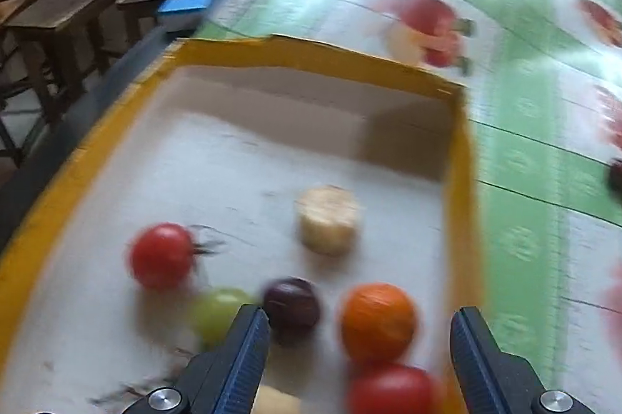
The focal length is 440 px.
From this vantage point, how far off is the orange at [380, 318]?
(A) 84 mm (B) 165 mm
(B) 165 mm
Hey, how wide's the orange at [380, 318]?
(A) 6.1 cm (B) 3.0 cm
(B) 3.0 cm
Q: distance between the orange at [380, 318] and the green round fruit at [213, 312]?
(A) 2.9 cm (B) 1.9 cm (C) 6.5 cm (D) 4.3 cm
(C) 6.5 cm
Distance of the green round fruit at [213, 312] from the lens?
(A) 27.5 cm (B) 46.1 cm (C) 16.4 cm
(C) 16.4 cm
